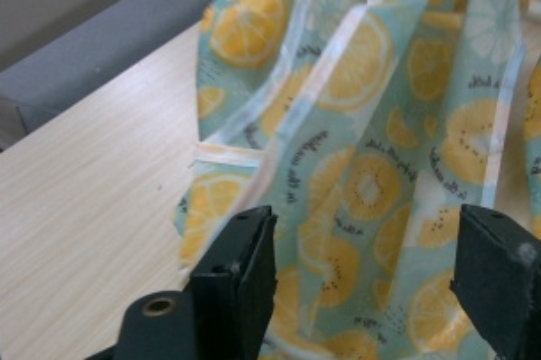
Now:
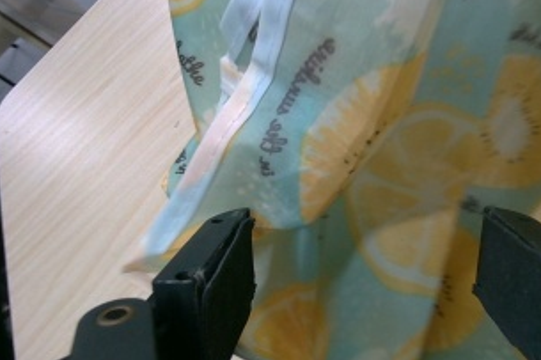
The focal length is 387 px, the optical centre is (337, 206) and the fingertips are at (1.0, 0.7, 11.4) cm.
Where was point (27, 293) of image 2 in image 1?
[15, 315]
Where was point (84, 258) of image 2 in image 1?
[74, 283]
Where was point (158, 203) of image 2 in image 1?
[150, 237]
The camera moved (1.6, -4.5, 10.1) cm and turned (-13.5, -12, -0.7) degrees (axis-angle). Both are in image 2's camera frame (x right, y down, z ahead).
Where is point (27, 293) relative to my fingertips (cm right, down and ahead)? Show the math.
Same point in image 1: (15, 315)
Lens distortion: small
With the camera's turn undone = (15, 315) rotated by (13.5, 12, 0.7) degrees = (140, 210)
Shift in x = 140 - 27 = 113 px
Pixels from centre = 140 - 337 = -197 px
Depth = (focal length * move right - pixels from centre * move ahead) / shift = (387 * 1.6 - (-197) * 10.1) / 113 = (619.2 - (-1989.7)) / 113 = 2608.9 / 113 = 23.1 cm
Right of the camera ~ -18.7 cm
Down from the camera ~ 5.3 cm
Offset = (right, down, depth) - fingertips = (-18.7, 5.3, 23.1) - (1.0, 0.7, 11.4) = (-19.7, 4.6, 11.7) cm
If I closed now, would that point be between the fingertips? no
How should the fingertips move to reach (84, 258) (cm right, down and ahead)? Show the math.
Same point in image 1: (74, 283)
Lens distortion: small
With the camera's turn undone = (74, 283) rotated by (13.5, 12, 0.7) degrees = (182, 185)
Shift in x = 182 - 84 = 98 px
Pixels from centre = 182 - 337 = -155 px
Depth = (focal length * move right - pixels from centre * move ahead) / shift = (387 * 1.6 - (-155) * 10.1) / 98 = (619.2 - (-1565.5)) / 98 = 2184.7 / 98 = 22.3 cm
Right of the camera = (x - centre x) * depth / focal length = (84 - 337) * 22.3 / 387 = -14.6 cm
Down from the camera = (y - centre y) * depth / focal length = (258 - 206) * 22.3 / 387 = 3.0 cm
Offset = (right, down, depth) - fingertips = (-14.6, 3.0, 22.3) - (1.0, 0.7, 11.4) = (-15.6, 2.3, 10.9) cm
If I closed now, would that point be between the fingertips? no
